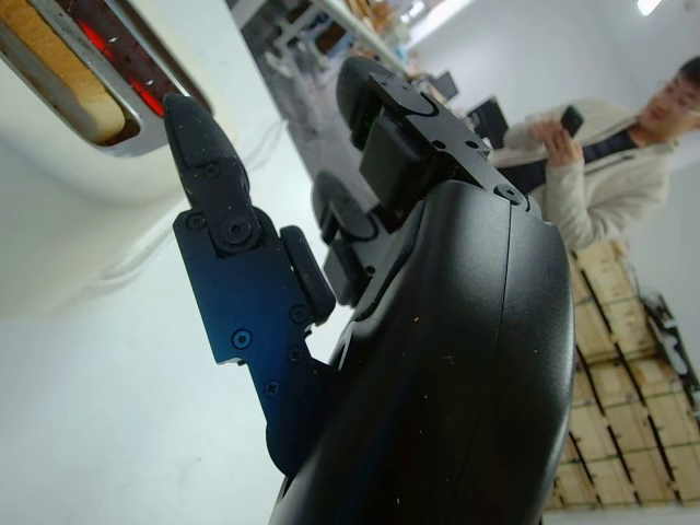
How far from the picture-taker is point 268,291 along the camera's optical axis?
75 millimetres

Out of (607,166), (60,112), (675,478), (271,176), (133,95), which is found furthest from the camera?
(675,478)

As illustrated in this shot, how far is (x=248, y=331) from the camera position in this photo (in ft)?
0.234

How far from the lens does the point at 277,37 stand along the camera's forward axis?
2193 mm

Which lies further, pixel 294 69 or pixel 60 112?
pixel 294 69

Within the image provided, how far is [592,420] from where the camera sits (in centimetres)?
220.5

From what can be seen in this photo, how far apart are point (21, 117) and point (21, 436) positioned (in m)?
0.188

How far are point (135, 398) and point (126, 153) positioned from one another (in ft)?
0.644

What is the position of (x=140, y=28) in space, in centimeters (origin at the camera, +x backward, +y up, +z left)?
(-16.5, 11.6, 10.1)

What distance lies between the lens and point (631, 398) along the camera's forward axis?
2088 millimetres

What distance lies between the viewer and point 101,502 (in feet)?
0.670

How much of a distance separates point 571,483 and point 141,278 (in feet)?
10.392

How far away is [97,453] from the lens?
0.212m

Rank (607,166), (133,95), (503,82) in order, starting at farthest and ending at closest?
(503,82) > (607,166) > (133,95)

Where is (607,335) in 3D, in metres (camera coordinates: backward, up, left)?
(-2.148, -0.520, -1.777)

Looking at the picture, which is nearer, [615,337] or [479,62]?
[615,337]

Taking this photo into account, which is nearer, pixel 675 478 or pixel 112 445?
pixel 112 445

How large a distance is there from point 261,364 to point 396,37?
2066mm

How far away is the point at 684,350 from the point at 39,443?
2.915 metres

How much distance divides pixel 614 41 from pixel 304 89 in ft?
7.669

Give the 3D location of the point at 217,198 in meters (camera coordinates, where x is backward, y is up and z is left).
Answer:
(-0.080, 0.014, 0.030)

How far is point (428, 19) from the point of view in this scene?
304.0 cm

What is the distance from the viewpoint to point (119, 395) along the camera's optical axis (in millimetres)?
235
